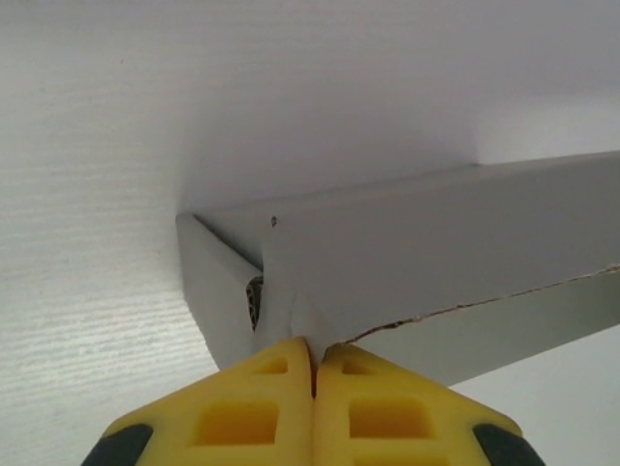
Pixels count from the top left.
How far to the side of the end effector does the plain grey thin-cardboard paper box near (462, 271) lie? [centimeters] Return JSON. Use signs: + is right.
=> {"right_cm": 3}
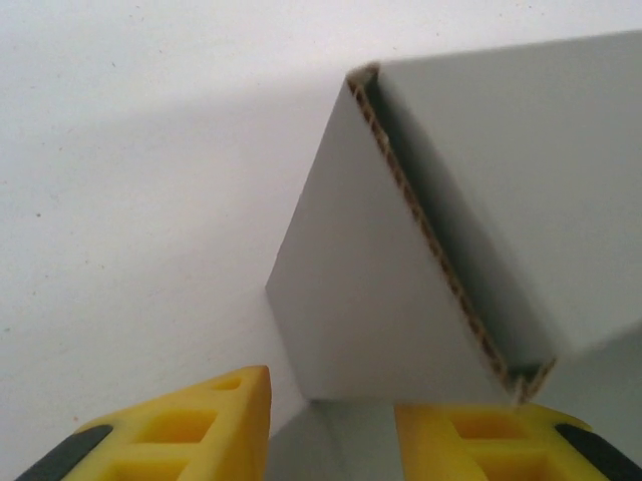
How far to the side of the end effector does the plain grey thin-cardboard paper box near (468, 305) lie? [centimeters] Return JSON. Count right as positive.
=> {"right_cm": 2}
